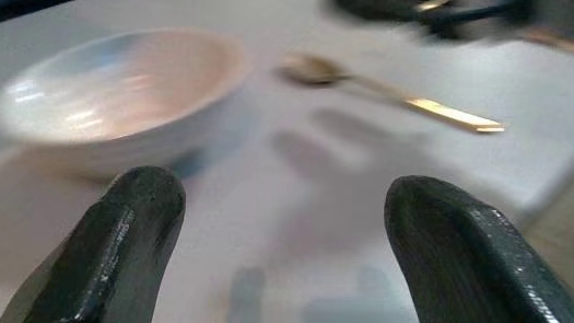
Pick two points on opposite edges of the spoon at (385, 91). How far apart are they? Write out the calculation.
True size ≈ 18.7 cm
Edge pixels: (287, 63), (502, 124)
Size in the image = √((502 − 287)² + (124 − 63)²) = 223 px
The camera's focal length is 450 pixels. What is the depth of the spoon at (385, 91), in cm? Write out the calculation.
Distance = focal length × true size ÷ size in the image = 450 × 18.7 ÷ 223 = 37.7 cm
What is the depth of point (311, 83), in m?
0.38
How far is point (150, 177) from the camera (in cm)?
9.0
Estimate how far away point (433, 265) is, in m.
0.08
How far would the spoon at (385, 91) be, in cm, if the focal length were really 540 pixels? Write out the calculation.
Distance = focal length × true size ÷ size in the image = 540 × 18.7 ÷ 223 = 45.3 cm
